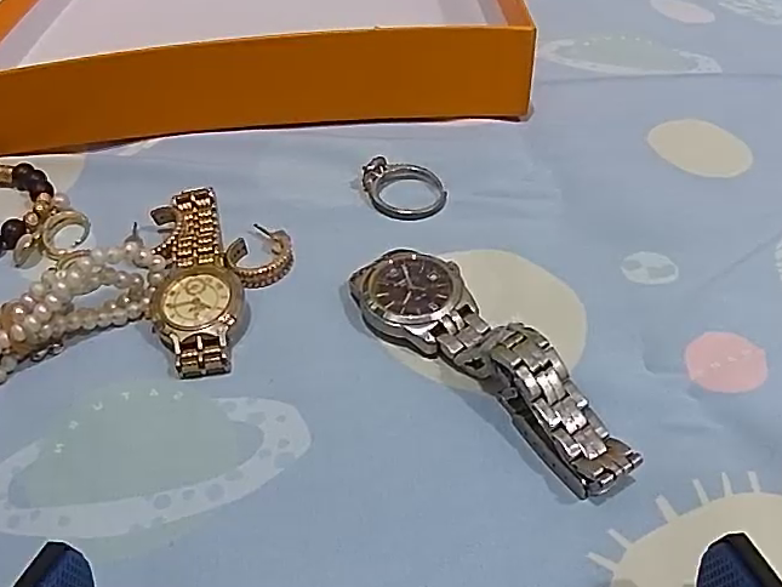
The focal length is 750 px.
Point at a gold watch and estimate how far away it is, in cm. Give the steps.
Location: (200, 301)
Endpoints: (158, 289), (239, 276)
Apparent span = √((239 - 158)² + (289 - 276)²) = 82 px
Actual span ≈ 2.0 cm
Depth = focal length · actual span / apparent span = 750 · 2.0 / 82 = 18.3 cm
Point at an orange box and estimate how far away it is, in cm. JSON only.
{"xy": [376, 5], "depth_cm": 30.9}
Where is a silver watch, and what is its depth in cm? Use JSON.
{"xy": [409, 296], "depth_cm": 17.4}
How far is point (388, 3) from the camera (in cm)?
31.1
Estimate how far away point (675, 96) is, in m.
0.249
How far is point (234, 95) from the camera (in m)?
0.225
